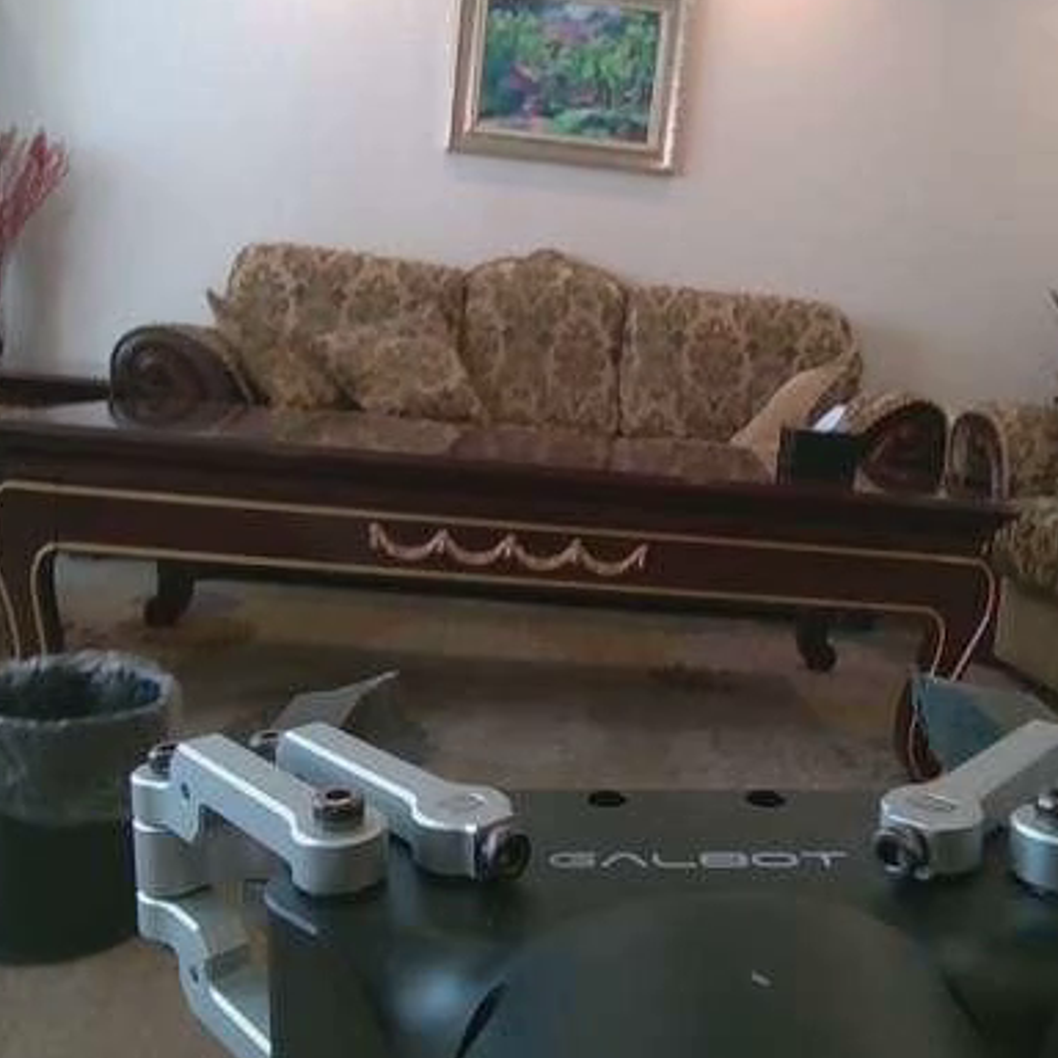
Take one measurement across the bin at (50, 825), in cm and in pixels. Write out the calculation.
Actual size ≈ 34.0 cm
Opposite edges: (50, 654), (50, 960)
Size in pixels = 960 − 654 = 306 px
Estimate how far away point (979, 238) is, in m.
3.884
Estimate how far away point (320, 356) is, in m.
3.213
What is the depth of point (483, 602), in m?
2.867
